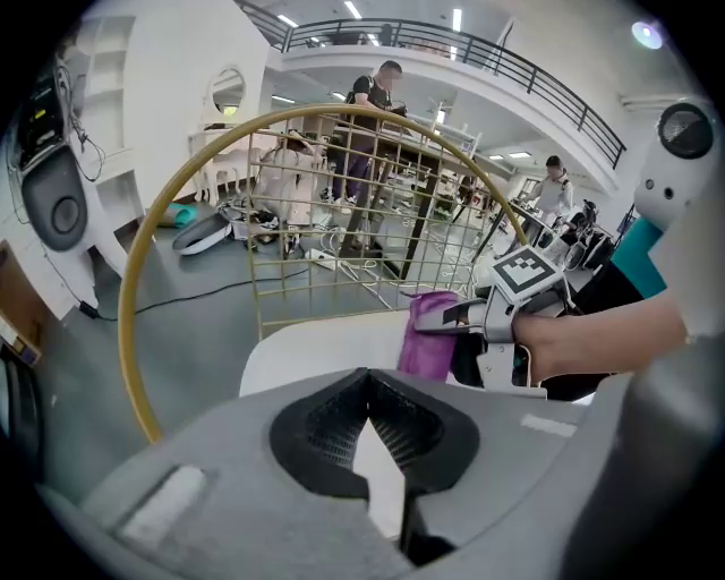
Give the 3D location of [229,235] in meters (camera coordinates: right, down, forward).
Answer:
(-0.963, -0.367, 1.014)

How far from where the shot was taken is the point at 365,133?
575mm

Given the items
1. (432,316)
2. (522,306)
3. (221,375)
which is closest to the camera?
(522,306)

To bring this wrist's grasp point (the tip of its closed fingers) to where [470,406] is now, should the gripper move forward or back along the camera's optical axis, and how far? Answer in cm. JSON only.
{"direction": "back", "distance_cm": 4.4}

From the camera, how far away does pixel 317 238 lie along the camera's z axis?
4.069 feet

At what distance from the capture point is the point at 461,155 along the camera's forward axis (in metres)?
0.219

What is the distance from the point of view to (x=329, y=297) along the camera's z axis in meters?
0.879

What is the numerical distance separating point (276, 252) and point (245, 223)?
13.08 inches

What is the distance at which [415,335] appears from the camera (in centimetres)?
24.1

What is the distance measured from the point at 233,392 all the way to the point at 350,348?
0.563 m

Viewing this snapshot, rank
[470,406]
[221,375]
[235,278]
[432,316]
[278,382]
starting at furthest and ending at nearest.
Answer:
[235,278], [221,375], [432,316], [278,382], [470,406]

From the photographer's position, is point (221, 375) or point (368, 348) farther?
point (221, 375)

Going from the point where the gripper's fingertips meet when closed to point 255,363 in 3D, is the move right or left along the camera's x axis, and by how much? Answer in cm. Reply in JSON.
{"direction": "left", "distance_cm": 12.8}

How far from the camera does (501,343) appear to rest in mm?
138

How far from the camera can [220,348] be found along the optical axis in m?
0.540

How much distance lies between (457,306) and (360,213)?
0.891 metres

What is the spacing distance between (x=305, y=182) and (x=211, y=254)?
0.925 metres

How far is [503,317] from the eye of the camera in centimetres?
13.6

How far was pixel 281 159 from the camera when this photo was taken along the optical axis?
0.991 meters

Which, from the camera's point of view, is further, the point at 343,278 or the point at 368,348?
the point at 343,278

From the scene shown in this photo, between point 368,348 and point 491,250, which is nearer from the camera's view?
point 368,348

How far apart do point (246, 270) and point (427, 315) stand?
99.6cm

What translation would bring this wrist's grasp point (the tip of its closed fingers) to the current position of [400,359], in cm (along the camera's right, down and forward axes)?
(4.5, 5.4, 12.5)

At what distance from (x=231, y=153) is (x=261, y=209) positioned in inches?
37.70

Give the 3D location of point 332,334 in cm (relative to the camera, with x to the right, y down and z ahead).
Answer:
(-4.5, 6.9, 23.7)

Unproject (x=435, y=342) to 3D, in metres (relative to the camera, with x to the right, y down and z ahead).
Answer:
(0.097, 0.077, 0.217)

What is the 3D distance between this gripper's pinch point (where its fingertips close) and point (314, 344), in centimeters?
13.0
